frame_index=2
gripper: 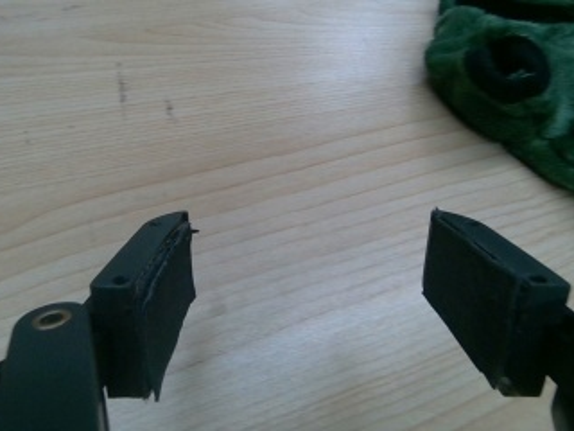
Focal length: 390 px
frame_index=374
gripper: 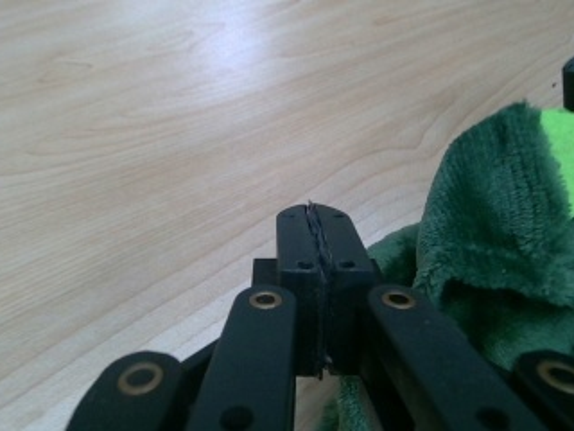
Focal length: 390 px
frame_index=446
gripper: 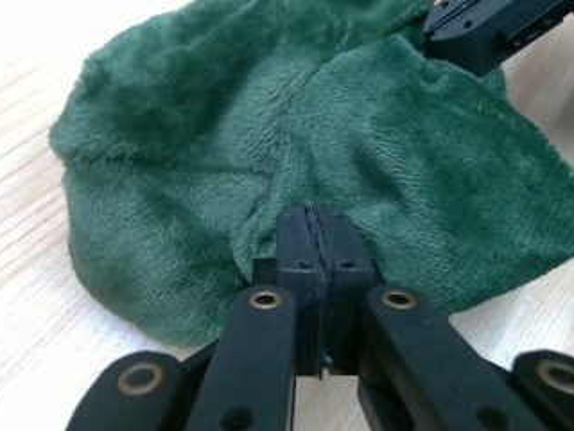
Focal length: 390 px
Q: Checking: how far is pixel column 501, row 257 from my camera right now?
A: 3.8 inches
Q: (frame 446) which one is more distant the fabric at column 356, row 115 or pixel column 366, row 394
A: the fabric at column 356, row 115
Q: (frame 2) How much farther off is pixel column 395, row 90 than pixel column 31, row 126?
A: 1.6 inches
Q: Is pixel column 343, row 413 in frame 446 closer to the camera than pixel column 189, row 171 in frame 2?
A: yes
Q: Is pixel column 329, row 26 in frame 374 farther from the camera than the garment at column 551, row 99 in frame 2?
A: yes
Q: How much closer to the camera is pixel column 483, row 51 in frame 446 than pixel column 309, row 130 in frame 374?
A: 4.1 inches
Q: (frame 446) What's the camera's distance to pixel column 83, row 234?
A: 4.5 inches
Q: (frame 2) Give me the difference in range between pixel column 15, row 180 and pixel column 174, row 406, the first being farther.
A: 1.3 inches
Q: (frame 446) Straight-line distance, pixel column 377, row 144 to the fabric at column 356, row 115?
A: 0.5 inches
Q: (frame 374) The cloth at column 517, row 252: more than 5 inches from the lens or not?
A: no
